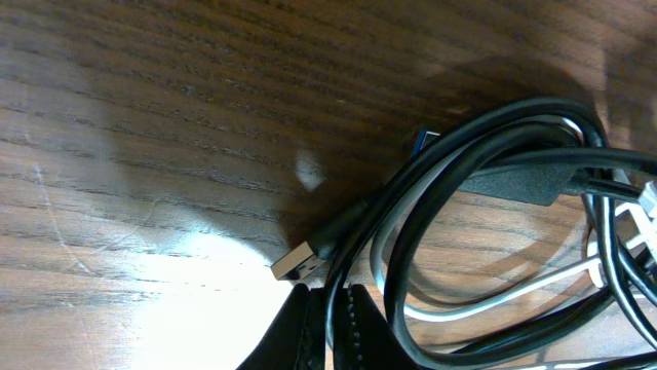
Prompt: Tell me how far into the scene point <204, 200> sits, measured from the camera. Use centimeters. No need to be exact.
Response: 8 centimeters.

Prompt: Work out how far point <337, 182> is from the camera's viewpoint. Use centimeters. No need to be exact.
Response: 8 centimeters.

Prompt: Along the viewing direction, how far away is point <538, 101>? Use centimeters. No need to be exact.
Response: 8 centimeters.

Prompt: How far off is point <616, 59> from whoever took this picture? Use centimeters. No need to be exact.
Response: 8 centimeters.

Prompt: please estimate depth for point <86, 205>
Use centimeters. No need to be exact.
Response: 7 centimeters.

